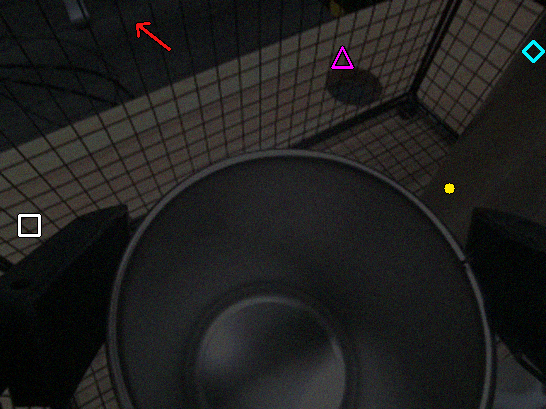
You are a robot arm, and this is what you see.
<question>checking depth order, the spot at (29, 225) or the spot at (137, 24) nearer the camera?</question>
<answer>the spot at (29, 225)</answer>
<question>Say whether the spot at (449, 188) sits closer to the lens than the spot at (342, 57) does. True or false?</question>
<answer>true</answer>
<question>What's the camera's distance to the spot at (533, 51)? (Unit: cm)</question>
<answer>12.3 cm</answer>
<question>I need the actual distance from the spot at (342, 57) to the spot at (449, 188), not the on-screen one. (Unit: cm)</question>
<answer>21.2 cm</answer>
